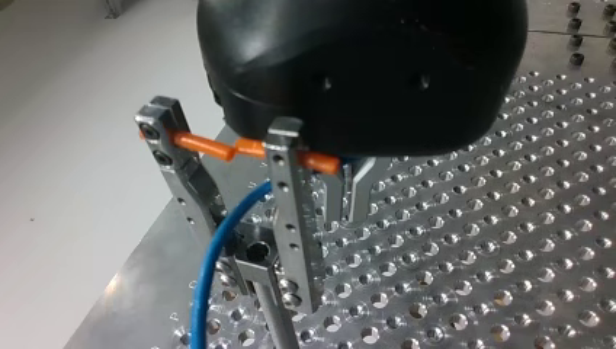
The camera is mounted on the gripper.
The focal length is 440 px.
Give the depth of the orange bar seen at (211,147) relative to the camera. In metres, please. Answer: 0.083 metres
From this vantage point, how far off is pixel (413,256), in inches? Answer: 10.2 inches
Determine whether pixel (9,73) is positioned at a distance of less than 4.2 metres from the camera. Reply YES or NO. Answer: YES
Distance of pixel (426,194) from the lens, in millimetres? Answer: 292 millimetres
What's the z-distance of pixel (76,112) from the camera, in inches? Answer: 64.7 inches
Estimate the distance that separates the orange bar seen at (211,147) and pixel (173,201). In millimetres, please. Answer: 231 millimetres
